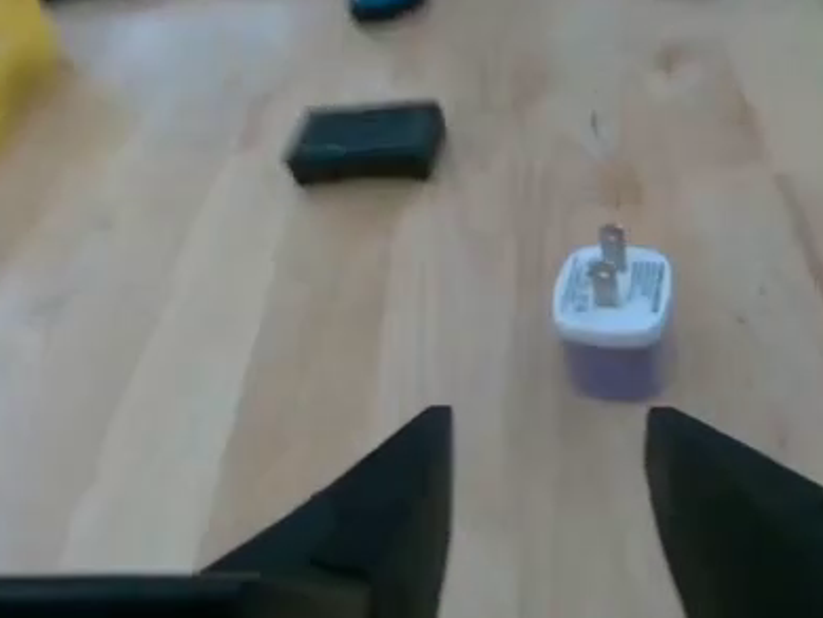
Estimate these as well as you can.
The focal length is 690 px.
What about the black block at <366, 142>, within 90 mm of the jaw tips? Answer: no
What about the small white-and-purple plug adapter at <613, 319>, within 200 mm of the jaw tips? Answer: yes
